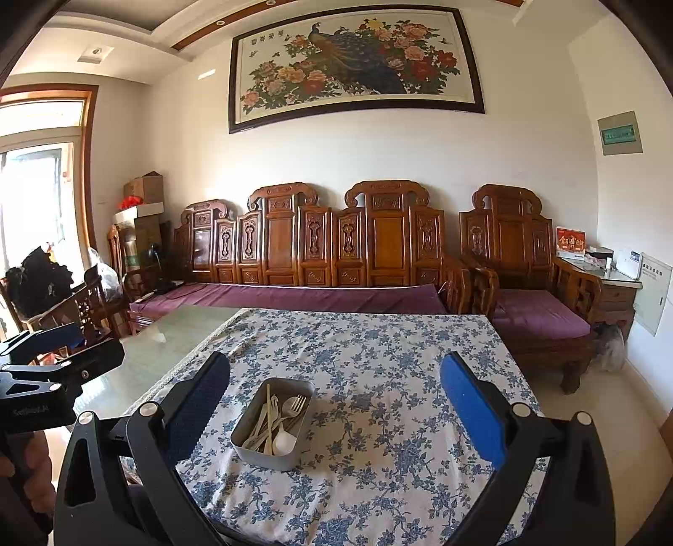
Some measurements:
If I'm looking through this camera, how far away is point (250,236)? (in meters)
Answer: 1.768m.
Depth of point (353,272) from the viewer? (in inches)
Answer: 63.4in.
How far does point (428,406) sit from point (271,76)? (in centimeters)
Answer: 213.2cm.
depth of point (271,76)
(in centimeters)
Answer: 141.6cm.
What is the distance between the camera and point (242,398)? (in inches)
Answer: 21.8in.
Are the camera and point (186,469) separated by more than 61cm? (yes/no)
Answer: No.
